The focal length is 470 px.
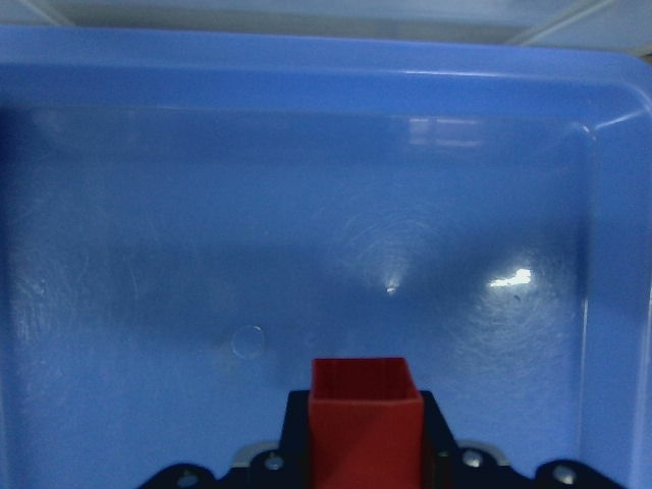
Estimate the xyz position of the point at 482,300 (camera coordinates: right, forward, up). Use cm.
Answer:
(7.6, 23.6, -2.8)

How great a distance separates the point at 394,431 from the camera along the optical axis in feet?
0.440

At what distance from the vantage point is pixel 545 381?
0.244 m

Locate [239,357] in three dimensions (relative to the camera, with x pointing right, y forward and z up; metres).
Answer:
(-0.043, 0.223, -0.053)

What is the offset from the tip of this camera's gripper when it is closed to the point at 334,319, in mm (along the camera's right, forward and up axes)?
(-10, 66, 22)

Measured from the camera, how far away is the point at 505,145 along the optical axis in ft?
0.755

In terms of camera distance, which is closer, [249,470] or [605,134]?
[249,470]

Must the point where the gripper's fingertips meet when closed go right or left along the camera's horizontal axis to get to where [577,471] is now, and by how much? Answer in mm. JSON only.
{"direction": "right", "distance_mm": 43}

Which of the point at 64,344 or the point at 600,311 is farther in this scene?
the point at 600,311

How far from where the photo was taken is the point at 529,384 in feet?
0.796

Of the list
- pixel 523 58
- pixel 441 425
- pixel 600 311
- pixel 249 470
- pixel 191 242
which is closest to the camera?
pixel 249 470

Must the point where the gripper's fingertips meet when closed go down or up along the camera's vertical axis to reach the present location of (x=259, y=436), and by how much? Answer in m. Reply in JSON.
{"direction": "down", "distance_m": 0.034}

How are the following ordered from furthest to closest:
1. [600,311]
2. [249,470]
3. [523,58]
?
[600,311] > [523,58] > [249,470]

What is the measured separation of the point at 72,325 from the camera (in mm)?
212

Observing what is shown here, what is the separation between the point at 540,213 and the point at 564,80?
0.215 feet

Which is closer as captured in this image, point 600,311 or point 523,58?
point 523,58

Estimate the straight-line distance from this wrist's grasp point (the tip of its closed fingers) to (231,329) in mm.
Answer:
86

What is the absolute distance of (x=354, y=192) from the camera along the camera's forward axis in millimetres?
223

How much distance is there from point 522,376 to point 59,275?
22.8 centimetres

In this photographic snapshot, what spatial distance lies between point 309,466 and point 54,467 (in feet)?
0.508

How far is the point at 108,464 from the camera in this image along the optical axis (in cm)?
22.0

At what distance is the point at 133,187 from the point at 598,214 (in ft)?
0.736

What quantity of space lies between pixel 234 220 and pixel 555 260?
0.161 meters

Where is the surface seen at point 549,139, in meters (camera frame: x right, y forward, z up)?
(0.108, 0.233, 0.052)

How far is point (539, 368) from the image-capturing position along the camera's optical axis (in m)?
0.243

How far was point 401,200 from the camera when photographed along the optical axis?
0.742ft

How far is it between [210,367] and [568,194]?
195 millimetres
